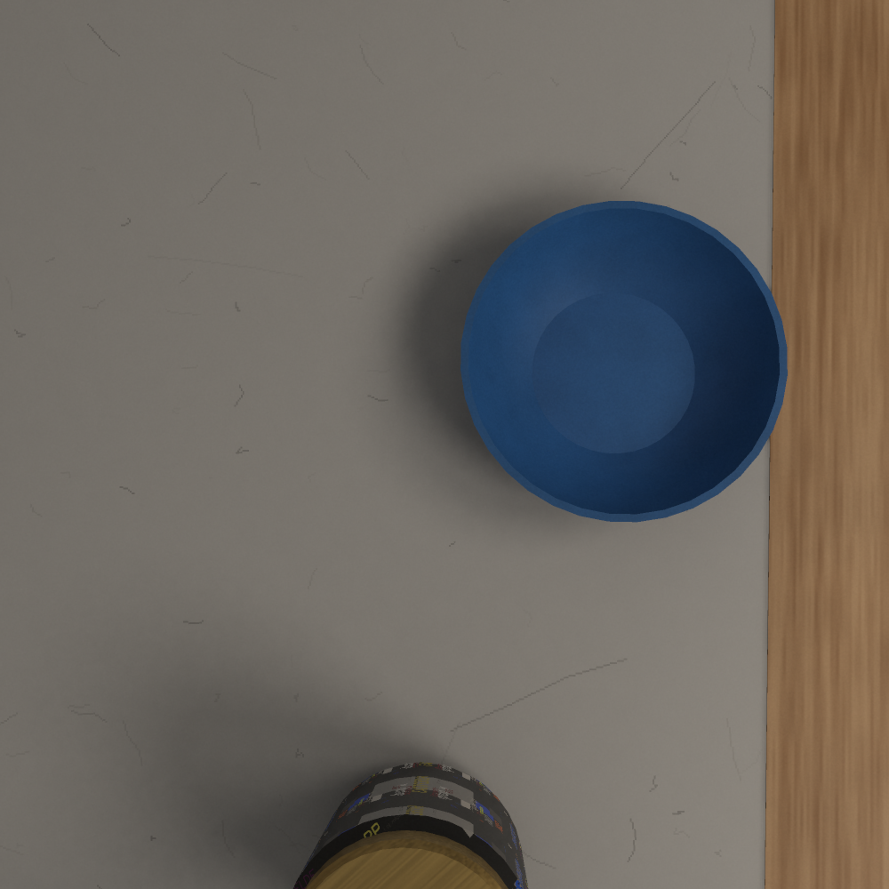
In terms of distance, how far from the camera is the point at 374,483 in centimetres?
46.2

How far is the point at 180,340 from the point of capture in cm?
47.0

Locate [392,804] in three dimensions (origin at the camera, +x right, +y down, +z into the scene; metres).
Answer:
(-0.017, 0.117, 0.368)

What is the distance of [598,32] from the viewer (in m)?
0.480

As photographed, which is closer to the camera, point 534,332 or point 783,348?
point 783,348

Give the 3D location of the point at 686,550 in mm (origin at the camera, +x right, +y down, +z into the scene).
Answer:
(98, 43, 456)

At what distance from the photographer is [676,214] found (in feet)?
1.428

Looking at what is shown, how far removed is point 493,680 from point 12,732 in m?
0.196

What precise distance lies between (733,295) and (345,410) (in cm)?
16.2

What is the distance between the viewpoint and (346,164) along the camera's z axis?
0.477 meters

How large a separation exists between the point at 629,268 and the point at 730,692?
175mm

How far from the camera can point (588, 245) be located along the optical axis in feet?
1.479

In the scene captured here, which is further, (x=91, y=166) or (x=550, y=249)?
(x=91, y=166)

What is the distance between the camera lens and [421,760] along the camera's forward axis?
0.450 meters

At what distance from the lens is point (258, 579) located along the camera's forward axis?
0.459 m

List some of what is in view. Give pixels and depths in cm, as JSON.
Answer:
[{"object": "bowl", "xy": [624, 361], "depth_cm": 46.1}]

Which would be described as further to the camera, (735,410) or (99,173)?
(99,173)

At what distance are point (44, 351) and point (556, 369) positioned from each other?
0.213 m
